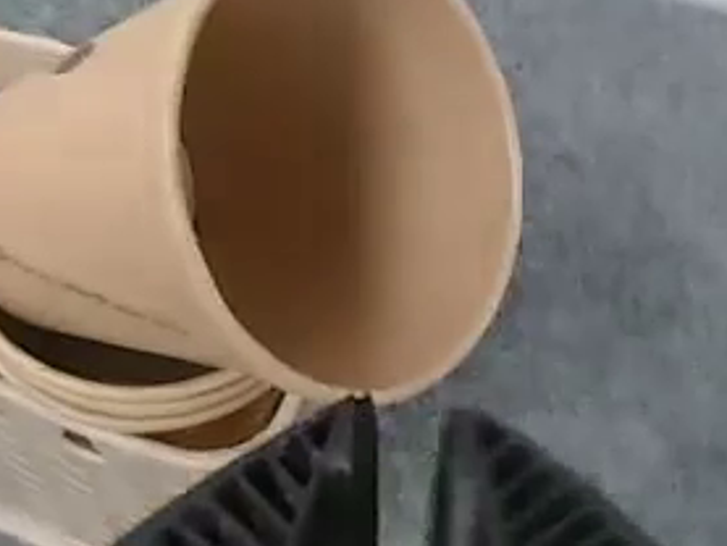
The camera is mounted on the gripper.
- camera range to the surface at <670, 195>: 43.9cm.
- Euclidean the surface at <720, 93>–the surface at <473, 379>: 15.9cm.
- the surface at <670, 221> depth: 43.5cm.
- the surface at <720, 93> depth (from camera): 46.2cm.
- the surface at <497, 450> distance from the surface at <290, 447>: 2.1cm.
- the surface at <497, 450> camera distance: 12.2cm.
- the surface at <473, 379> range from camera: 40.5cm.
